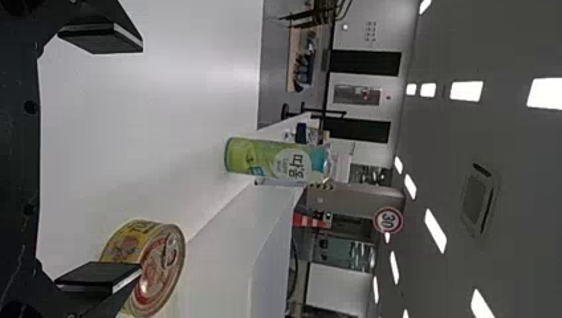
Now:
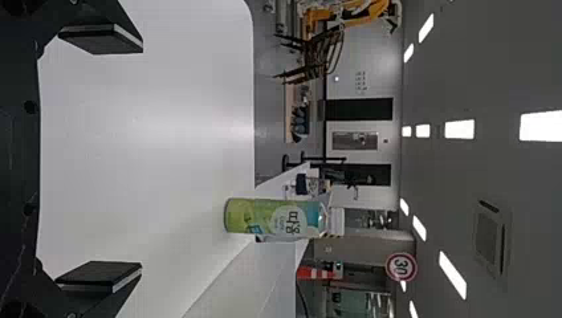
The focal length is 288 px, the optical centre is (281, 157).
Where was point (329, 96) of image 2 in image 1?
[335, 45]
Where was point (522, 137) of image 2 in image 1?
[531, 103]
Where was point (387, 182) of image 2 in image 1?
[385, 139]
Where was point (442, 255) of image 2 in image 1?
[428, 212]
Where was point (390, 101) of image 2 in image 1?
[398, 56]
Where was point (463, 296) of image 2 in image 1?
[442, 250]
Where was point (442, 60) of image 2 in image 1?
[460, 14]
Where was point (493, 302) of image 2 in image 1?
[469, 257]
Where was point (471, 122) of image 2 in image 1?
[479, 84]
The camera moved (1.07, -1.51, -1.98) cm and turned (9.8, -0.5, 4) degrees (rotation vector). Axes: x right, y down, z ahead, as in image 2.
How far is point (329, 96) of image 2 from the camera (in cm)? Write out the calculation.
In image 1: (335, 45)
Lens distortion: small
Without the rotation = (335, 45) rotated by (-9.8, 0.5, -4) degrees = (329, 95)
Disparity in y = 95 - 96 = -1 px, too small to triangulate
Depth ~ 913.5 cm
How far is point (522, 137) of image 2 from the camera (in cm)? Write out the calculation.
In image 1: (531, 103)
Lens distortion: small
Without the rotation = (531, 103) rotated by (-9.8, 0.5, -4) degrees = (527, 136)
Disparity in x = 527 - 522 = 5 px, too small to triangulate
Depth ~ 285.6 cm
